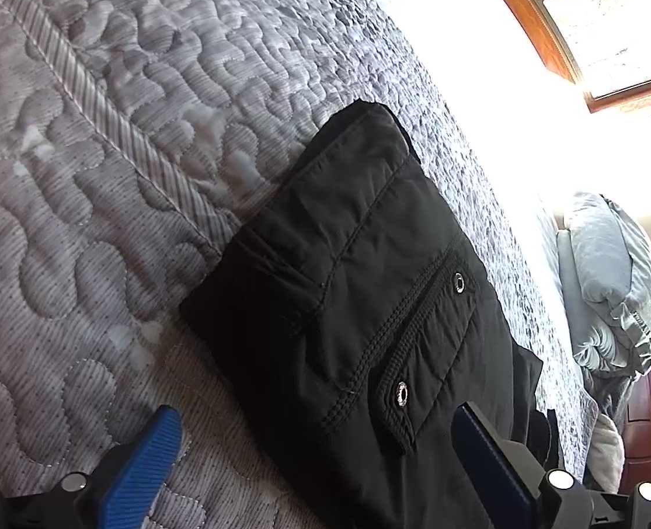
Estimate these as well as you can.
Prompt: how far away is the quilted bed at 25,199 from the camera in this shot
Report lengths in millimeters.
Response: 93 millimetres

Prompt: Say whether pixel 483,199 is located less than 1200 millimetres from the camera that shot this.
Response: yes

